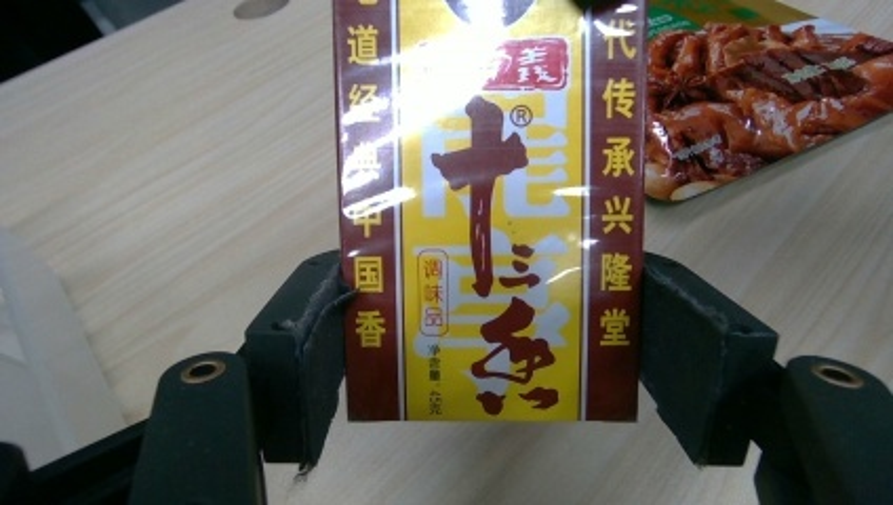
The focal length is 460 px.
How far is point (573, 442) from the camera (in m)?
0.145
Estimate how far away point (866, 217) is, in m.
0.178
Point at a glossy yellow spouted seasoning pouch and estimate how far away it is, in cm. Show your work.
Pixel: (491, 89)
Edge pixels: (342, 210), (641, 210)
Apparent span = 641 - 342 = 299 px
Physical span: about 5.7 cm
Depth = focal length * physical span / apparent span = 460 * 5.7 / 299 = 8.8 cm
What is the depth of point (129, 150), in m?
0.282
